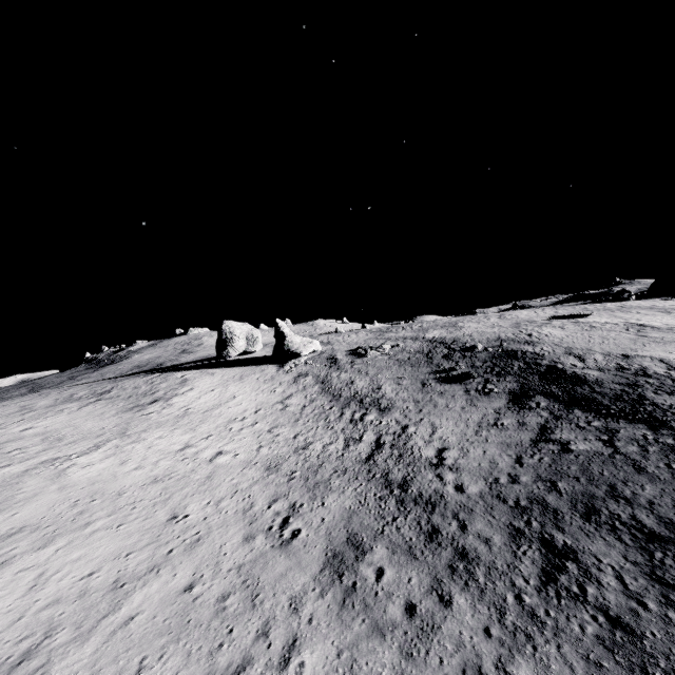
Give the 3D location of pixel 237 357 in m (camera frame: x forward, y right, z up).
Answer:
(56.00, -16.54, -3.24)

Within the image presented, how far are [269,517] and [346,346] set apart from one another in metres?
36.7

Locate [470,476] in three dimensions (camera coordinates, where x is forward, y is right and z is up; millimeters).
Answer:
(17281, 6831, -7102)

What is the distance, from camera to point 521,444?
19.4 metres

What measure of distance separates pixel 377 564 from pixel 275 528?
17.1ft

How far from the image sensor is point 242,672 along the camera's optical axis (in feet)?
27.2

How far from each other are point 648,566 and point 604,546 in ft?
3.83

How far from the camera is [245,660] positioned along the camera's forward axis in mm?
8617

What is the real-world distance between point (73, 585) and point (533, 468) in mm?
19663

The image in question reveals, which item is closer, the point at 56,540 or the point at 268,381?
the point at 56,540

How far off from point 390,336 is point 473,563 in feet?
147

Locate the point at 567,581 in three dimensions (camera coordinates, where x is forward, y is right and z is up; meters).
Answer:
(9.70, 6.63, -7.02)

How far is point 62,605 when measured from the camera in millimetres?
11000

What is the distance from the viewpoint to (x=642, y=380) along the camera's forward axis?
24156mm

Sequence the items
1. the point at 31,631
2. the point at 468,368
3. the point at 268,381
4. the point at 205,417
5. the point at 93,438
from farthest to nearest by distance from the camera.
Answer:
the point at 268,381 → the point at 468,368 → the point at 205,417 → the point at 93,438 → the point at 31,631

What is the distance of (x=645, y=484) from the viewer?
13414 millimetres

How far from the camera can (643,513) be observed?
11.9 meters

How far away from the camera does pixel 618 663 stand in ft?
23.7

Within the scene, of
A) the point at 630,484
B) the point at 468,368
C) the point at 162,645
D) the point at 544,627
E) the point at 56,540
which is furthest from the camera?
the point at 468,368

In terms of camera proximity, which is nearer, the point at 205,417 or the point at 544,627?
the point at 544,627

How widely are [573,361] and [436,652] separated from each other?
29.9 meters

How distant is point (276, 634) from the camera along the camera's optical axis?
9359mm

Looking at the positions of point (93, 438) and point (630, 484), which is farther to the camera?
point (93, 438)
